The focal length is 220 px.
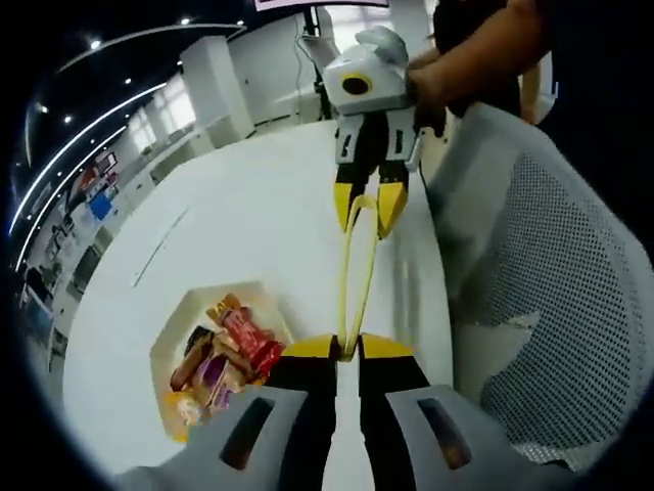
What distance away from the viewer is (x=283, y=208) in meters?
0.363

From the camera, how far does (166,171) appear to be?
2.444 meters

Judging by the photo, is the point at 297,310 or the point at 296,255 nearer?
the point at 297,310

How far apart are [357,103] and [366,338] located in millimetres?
197

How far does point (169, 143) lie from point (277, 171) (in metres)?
4.449

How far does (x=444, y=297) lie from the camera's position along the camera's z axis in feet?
0.666

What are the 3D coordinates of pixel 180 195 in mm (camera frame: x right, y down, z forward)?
(-548, -161, 569)

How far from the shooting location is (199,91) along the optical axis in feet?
9.012

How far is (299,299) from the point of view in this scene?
0.234 meters

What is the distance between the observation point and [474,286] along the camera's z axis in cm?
20.2

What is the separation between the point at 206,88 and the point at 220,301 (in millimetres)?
4617

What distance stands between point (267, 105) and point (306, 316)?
509.1 centimetres

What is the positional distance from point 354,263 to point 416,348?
12.2 centimetres

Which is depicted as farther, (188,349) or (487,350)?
(188,349)

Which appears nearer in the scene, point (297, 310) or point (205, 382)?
point (205, 382)

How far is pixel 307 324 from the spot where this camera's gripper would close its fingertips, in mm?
99

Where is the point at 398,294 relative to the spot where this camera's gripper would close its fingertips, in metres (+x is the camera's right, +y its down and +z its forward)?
(0.061, 0.003, 0.093)

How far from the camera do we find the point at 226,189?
0.483 m

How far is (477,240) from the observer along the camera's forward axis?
22.5 cm

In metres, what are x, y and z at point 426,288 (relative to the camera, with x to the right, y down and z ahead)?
(0.090, 0.048, 0.214)

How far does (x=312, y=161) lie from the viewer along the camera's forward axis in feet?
1.564

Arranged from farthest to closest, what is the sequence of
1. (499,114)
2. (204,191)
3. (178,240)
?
(204,191) → (178,240) → (499,114)

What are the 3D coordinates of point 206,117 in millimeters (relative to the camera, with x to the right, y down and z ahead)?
(-2728, -2545, 3175)

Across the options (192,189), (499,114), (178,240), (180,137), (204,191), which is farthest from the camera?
(180,137)

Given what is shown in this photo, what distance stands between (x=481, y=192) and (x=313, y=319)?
0.259m

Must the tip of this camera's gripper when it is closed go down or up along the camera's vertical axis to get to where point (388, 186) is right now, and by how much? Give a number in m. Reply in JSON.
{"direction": "up", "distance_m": 0.099}

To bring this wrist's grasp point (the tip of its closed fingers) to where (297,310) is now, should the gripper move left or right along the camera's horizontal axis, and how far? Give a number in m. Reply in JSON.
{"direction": "left", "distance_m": 0.045}
